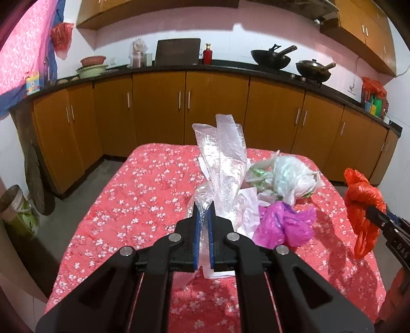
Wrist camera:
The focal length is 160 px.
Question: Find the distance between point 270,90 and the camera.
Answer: Somewhere near 0.819 metres.

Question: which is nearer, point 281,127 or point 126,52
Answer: Point 281,127 is the nearer one.

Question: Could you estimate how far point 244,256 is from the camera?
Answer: It's 0.063 metres away.

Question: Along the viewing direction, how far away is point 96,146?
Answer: It's roughly 1.093 metres from the lens.

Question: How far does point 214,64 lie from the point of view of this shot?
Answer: About 1.211 metres from the camera.

